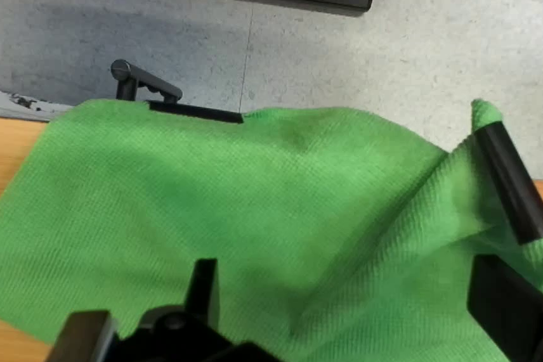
Query: how long is the thing, the black strip at pixel (531, 222)
Result: 5.3 cm
